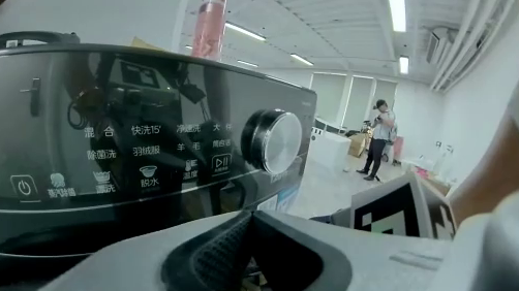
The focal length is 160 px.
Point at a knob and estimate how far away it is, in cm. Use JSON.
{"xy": [273, 133], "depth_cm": 13.4}
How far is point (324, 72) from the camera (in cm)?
518.1
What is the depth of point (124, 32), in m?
0.921
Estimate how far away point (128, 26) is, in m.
0.922
